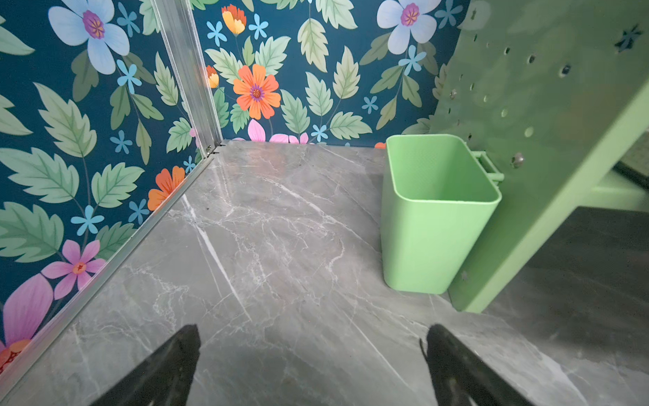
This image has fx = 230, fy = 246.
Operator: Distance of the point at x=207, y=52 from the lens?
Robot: 39.4 centimetres
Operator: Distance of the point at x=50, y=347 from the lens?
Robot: 17.0 centimetres
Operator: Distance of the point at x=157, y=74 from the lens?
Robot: 35.1 centimetres
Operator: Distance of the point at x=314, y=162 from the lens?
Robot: 38.3 centimetres
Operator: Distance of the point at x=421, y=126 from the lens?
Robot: 43.0 centimetres
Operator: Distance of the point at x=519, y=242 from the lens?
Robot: 13.8 centimetres
